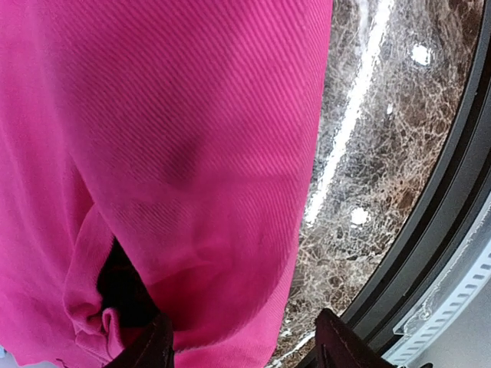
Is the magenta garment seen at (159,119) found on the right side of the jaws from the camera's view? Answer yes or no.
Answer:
No.
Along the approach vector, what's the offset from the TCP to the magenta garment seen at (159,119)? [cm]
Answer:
1.6
